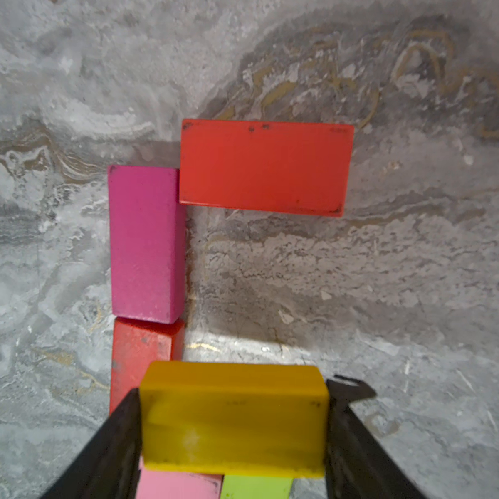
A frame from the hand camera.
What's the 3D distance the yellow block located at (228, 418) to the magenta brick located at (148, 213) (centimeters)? around 7.3 cm
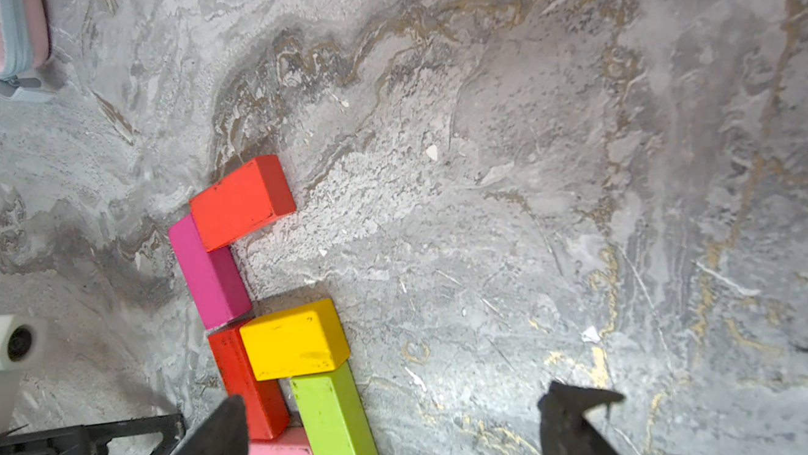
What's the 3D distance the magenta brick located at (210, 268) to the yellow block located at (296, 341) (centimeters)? around 6.6 cm
